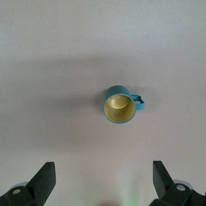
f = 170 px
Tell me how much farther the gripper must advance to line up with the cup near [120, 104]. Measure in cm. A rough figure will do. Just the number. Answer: 35
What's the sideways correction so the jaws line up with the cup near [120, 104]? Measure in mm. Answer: right: 31
